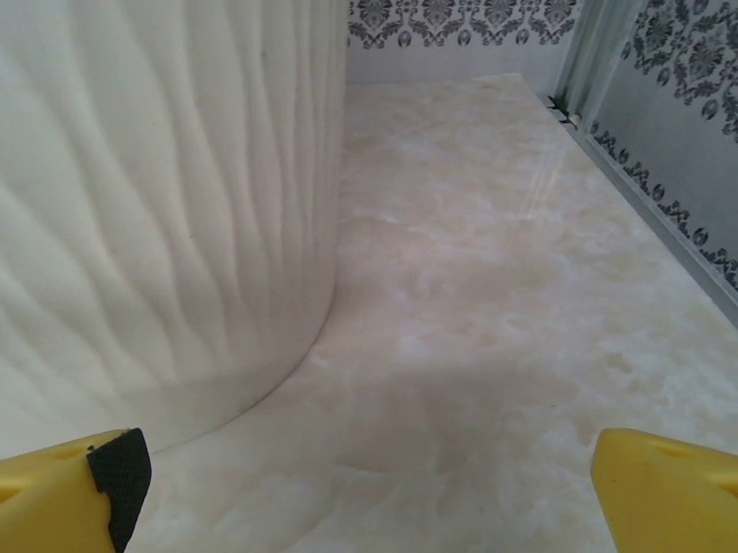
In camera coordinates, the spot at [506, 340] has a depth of 248 millimeters.
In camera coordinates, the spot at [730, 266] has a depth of 339 millimeters.
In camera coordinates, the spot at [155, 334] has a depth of 144 millimeters.
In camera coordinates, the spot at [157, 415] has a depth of 177 millimeters.
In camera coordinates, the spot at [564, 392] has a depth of 227 millimeters.
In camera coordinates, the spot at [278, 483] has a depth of 193 millimeters.
